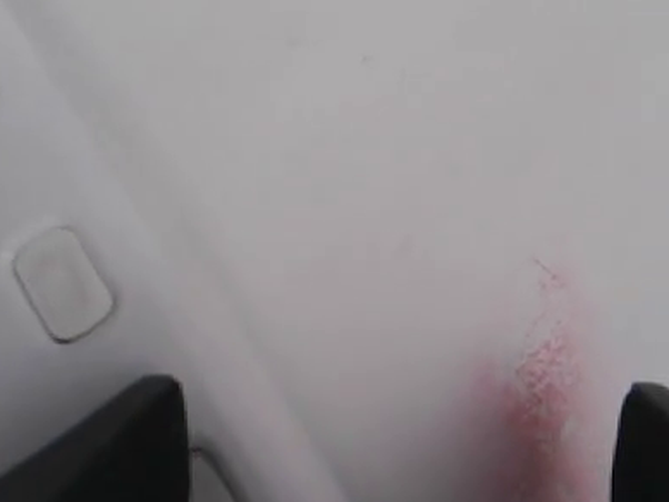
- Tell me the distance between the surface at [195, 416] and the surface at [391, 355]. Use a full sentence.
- Taking depth into account, the surface at [195, 416] and the surface at [391, 355] are 4 centimeters apart.
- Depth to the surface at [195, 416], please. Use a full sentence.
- The estimated depth of the surface at [195, 416] from the camera is 11 centimeters.
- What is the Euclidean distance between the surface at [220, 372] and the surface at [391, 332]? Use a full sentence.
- Between the surface at [220, 372] and the surface at [391, 332], the distance is 3 centimeters.
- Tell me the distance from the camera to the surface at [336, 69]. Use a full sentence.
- The surface at [336, 69] appears at a camera distance of 15 centimeters.
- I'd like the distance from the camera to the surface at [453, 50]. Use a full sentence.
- The surface at [453, 50] sits 15 centimeters from the camera.
